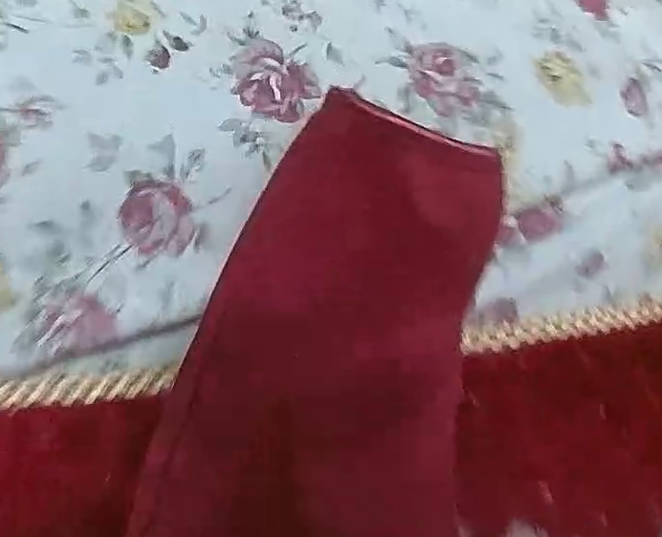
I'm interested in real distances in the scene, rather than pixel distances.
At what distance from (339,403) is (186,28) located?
137 mm

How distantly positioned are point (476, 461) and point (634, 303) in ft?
0.403

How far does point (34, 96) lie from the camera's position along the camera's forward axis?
17.3 centimetres

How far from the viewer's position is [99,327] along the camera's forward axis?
193 millimetres

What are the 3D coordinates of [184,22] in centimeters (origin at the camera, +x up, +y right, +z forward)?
(8.6, -4.3, 18.5)

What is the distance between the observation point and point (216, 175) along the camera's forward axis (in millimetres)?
193

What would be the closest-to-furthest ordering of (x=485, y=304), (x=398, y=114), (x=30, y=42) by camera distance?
(x=30, y=42), (x=398, y=114), (x=485, y=304)

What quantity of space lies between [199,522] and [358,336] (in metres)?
0.083

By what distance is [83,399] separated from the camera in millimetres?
199

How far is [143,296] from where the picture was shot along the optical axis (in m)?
0.195

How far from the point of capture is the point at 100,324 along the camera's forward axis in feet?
0.634

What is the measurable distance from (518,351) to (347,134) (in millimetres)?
116

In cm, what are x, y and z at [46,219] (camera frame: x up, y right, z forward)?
(2.0, -9.2, 18.0)

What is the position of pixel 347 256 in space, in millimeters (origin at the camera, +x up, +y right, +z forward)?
(4, 6, 198)

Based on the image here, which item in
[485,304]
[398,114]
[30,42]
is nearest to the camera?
[30,42]

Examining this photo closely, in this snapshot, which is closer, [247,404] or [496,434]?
[247,404]

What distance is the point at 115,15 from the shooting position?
179mm

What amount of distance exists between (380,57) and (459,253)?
0.074m

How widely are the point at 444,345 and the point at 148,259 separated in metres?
0.112

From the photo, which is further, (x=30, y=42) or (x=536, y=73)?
(x=536, y=73)

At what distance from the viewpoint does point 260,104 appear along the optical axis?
7.60 inches

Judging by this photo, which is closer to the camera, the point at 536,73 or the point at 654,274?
the point at 536,73

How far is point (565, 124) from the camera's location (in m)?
0.225
